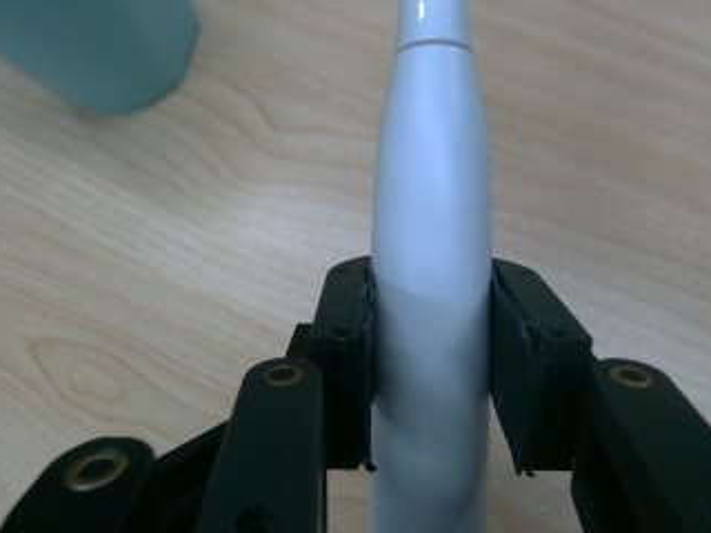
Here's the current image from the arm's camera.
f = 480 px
<question>Which is nearer to the camera, would you say: the point at [476, 114] or the point at [85, 220]?</question>
<answer>point at [476, 114]</answer>
<question>For the log: distance between the point at [465, 267] and the point at [587, 498] in cm? Just the number.</question>
<answer>4.3</answer>
<question>Checking: how far is the point at [587, 498] from my camera right now in cm? Just the number.</question>
<answer>6.8</answer>
<question>Camera-to-point at [563, 76] range in cm? Just the number.</question>
<answer>18.7</answer>
<question>For the point at [465, 267] and the point at [621, 56], whose distance to the camera is larger?</question>
<answer>point at [621, 56]</answer>
<question>The point at [505, 343] is how far from the camera in cm? Just the number.</question>
<answer>8.6</answer>
